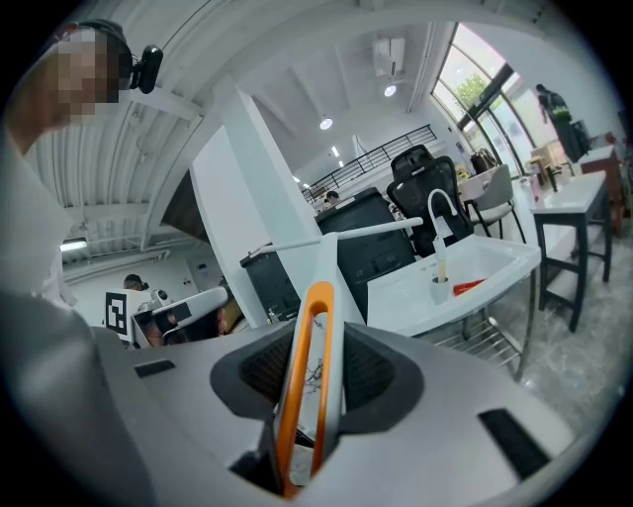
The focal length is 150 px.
depth at the squeegee at (323, 262) ... 0.13 metres
spatial distance the spot at pixel (404, 127) to the squeegee at (323, 262) ... 6.72 metres
nearer item, the spot at pixel (334, 288) vs the spot at pixel (385, 141) ... the spot at pixel (334, 288)
